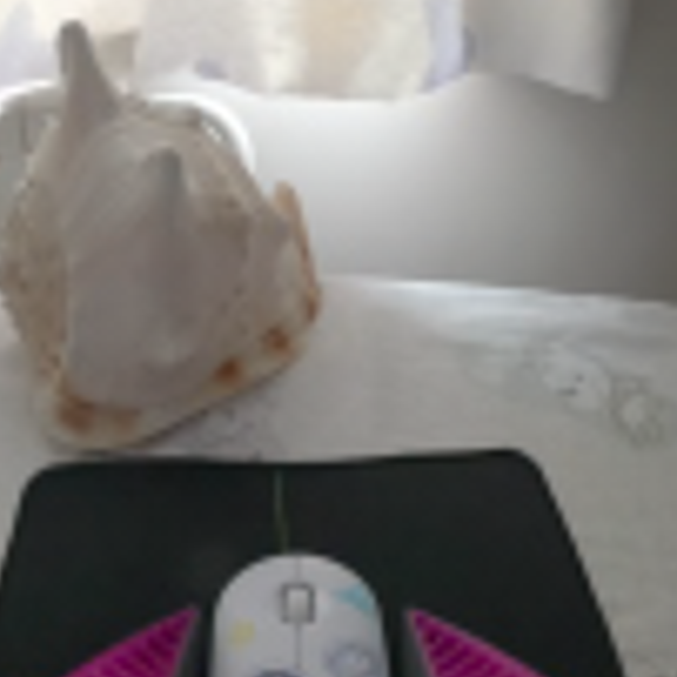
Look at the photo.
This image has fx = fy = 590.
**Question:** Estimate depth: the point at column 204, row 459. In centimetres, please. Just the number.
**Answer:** 26.8

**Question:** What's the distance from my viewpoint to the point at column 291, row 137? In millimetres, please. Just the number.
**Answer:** 602

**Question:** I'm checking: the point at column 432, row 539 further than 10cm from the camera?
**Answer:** yes

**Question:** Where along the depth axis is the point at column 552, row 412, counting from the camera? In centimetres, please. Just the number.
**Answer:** 31.3

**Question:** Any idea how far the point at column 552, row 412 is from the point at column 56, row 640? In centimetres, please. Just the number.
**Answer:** 27.3

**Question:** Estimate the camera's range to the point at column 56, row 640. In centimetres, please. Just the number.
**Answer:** 18.3

